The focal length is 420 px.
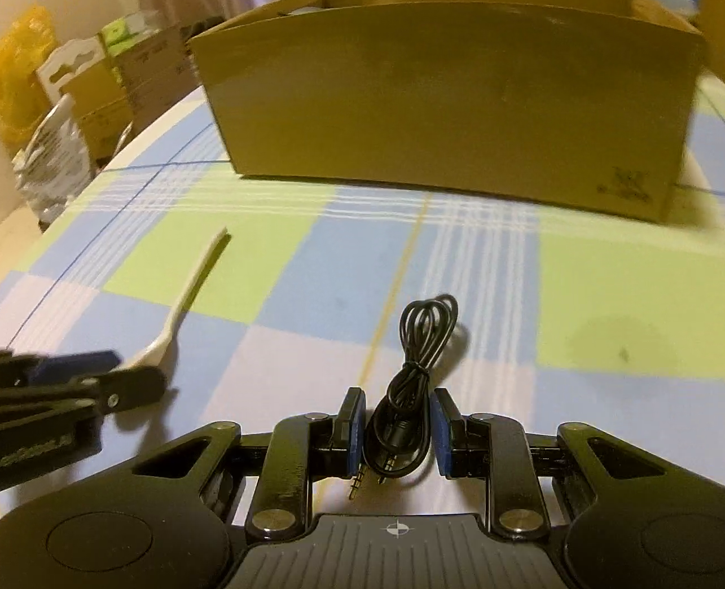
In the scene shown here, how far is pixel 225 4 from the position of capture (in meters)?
1.326

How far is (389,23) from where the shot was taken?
7.90 inches

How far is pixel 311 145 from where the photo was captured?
0.956ft

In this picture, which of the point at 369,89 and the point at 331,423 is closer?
the point at 331,423

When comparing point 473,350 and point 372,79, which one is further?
point 372,79

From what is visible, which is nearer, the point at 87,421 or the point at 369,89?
the point at 87,421

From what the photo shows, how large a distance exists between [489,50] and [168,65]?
52.33 inches

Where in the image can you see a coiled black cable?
(407, 398)

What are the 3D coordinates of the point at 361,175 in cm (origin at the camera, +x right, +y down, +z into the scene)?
(-0.1, -8.5, 29.5)

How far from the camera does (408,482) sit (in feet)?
0.470

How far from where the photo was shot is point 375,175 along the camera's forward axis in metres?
0.291

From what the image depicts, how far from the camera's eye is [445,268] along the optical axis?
231 millimetres

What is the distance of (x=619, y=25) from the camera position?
0.494 feet

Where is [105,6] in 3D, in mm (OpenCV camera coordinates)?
(-1221, -1316, 1339)

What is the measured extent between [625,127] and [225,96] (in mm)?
272

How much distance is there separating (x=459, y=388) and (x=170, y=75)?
140.0 cm

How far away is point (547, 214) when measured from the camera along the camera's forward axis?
0.249 metres

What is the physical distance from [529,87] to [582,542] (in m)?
0.222
